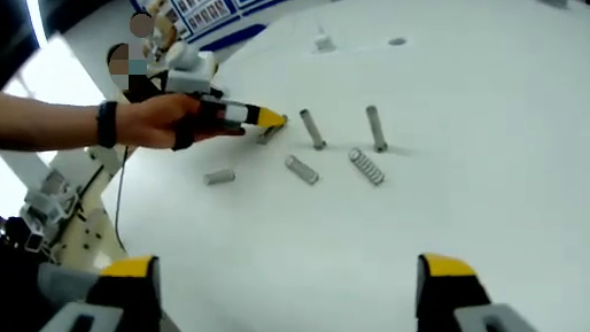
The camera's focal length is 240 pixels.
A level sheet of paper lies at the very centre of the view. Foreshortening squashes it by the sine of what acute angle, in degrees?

41°

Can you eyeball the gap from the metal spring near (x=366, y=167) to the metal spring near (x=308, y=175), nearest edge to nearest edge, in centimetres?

4 cm

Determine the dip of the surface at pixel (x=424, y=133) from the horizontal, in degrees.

0°

